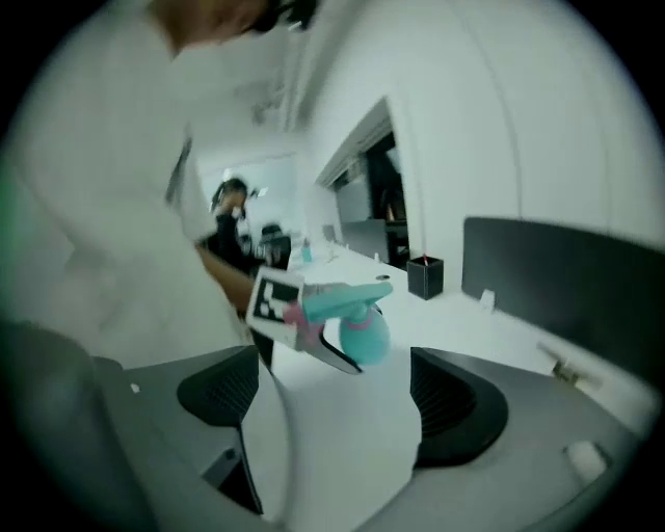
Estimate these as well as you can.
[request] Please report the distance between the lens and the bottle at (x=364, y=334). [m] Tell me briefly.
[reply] 0.19 m.
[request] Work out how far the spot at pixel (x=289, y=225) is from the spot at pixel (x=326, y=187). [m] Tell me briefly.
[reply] About 0.89 m apart.
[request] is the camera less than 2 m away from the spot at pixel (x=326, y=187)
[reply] no
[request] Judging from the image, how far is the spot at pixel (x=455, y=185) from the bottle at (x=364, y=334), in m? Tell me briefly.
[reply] approx 0.69 m
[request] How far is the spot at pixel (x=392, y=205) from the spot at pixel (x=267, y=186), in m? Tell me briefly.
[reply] Around 1.93 m, point to point.
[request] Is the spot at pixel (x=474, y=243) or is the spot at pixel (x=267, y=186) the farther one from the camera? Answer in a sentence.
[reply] It would be the spot at pixel (x=267, y=186).
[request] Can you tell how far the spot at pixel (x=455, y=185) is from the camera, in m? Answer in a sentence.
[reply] It's roughly 0.50 m from the lens.
